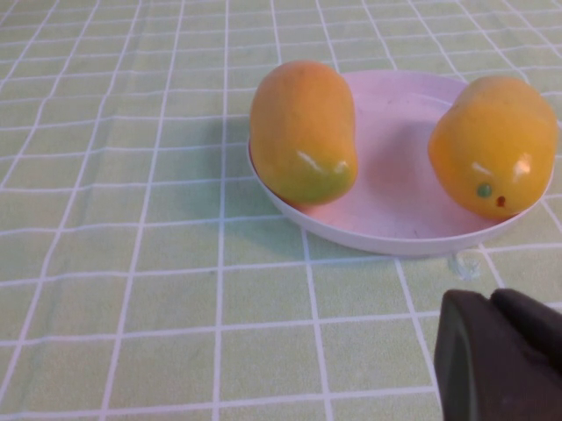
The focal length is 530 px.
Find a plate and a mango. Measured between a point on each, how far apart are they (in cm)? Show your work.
Plate: pixel (397, 210), depth: about 31.8 cm
Mango: pixel (303, 153), depth: about 27.9 cm
Gap in the image plane: about 6.5 cm
Depth gap = 31.8 - 27.9 = 3.9 cm
Total distance = sqrt(gap in the image plane^2 + depth gap^2) = sqrt(6.5^2 + 3.9^2) = 7.6 cm
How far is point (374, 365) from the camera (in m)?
0.244
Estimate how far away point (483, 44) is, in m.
0.485
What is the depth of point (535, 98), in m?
0.299
